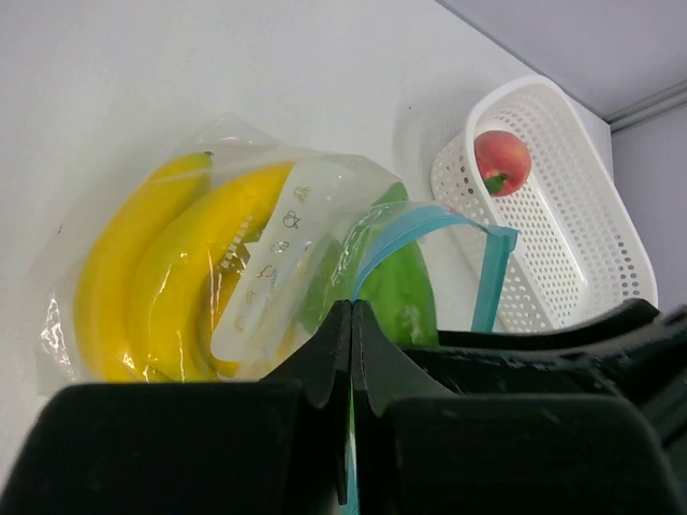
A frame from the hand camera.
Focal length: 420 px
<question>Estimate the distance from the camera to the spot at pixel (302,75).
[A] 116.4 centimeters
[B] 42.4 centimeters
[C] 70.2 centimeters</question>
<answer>[B] 42.4 centimeters</answer>
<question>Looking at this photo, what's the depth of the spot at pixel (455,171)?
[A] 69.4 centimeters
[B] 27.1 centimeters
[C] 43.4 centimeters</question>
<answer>[C] 43.4 centimeters</answer>
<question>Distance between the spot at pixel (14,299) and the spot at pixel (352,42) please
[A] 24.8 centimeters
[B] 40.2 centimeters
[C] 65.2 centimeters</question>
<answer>[B] 40.2 centimeters</answer>
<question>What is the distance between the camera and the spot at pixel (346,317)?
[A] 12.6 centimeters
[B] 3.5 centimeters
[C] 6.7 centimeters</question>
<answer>[A] 12.6 centimeters</answer>
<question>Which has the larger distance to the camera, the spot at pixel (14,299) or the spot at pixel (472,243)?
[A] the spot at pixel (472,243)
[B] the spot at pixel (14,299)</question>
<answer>[A] the spot at pixel (472,243)</answer>
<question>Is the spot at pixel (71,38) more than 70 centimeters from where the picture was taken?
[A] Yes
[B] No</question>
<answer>[B] No</answer>
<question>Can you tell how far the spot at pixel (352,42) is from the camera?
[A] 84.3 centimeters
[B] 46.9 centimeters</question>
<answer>[B] 46.9 centimeters</answer>
